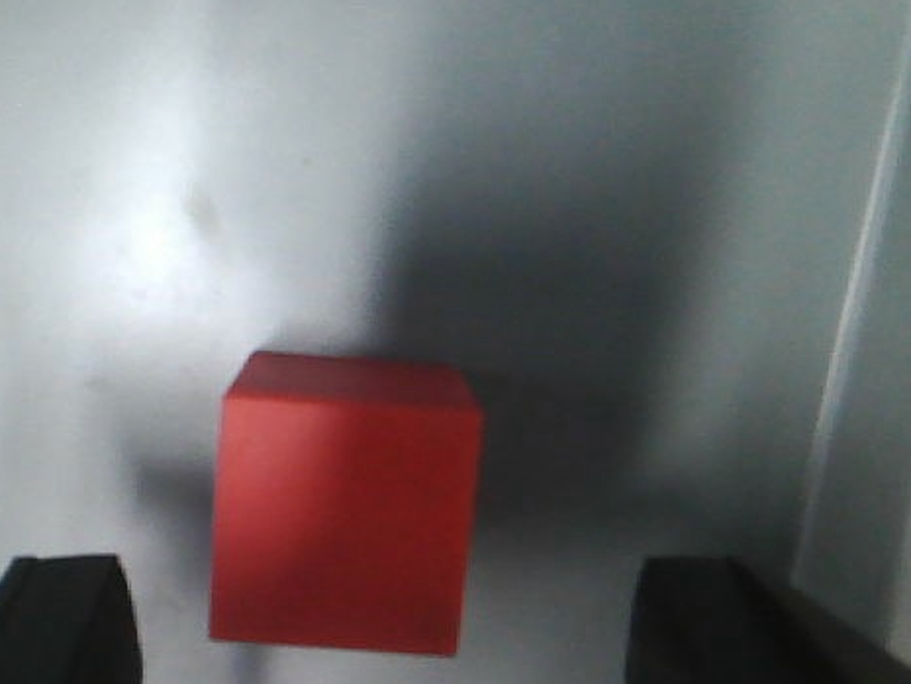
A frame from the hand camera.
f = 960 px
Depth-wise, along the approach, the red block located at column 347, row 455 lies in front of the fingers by 0.012 metres.
